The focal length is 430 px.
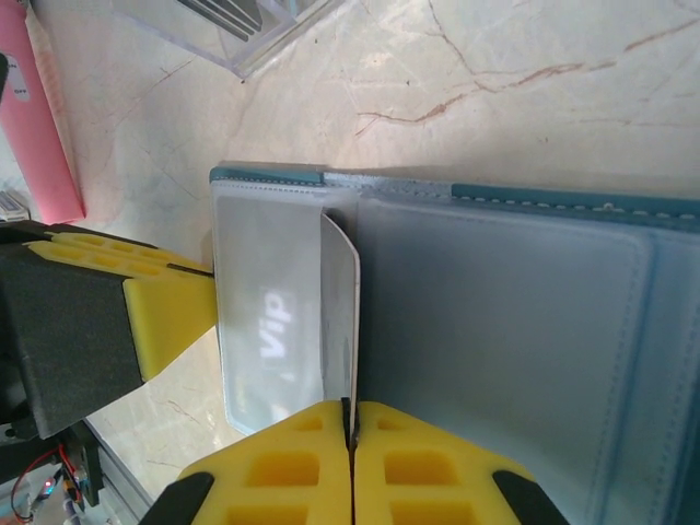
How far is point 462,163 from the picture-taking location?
0.094m

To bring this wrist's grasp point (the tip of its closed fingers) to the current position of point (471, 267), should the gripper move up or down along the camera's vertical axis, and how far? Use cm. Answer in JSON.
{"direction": "up", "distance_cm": 3.4}

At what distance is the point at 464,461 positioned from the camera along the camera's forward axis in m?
0.065

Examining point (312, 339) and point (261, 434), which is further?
point (312, 339)

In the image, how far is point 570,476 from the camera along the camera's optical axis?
84 mm

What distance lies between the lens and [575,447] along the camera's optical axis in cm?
8.2

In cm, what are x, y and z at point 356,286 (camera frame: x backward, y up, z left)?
(-9.8, -0.5, -0.3)

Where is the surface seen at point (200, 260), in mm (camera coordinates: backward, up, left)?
(-181, 1, 61)

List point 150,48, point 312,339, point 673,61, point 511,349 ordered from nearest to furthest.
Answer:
point 673,61 < point 511,349 < point 312,339 < point 150,48

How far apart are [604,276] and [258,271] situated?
0.099m

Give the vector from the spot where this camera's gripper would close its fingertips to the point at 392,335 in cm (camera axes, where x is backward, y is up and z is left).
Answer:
(-1.8, 1.7, -1.1)

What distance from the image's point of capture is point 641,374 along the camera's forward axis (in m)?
0.073

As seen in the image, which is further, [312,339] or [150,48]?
[150,48]

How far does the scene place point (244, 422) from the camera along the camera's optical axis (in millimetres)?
168

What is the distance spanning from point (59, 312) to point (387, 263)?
0.320ft

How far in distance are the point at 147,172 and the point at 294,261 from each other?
0.374ft

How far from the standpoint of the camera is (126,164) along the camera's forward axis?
21.5 centimetres

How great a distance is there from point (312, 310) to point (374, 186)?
0.136ft

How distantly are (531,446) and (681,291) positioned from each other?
4.3 cm

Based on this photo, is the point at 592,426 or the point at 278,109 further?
the point at 278,109

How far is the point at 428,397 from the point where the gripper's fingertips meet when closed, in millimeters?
24

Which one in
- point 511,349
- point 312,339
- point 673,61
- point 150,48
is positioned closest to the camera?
point 673,61

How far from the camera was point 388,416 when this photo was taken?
8.0cm

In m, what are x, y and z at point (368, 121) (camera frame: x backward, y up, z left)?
(-0.109, 0.036, -0.006)

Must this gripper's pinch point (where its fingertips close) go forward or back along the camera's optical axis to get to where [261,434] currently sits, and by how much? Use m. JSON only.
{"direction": "back", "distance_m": 0.018}

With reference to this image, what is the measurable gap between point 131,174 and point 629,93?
8.25 inches

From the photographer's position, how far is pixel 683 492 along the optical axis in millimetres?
73
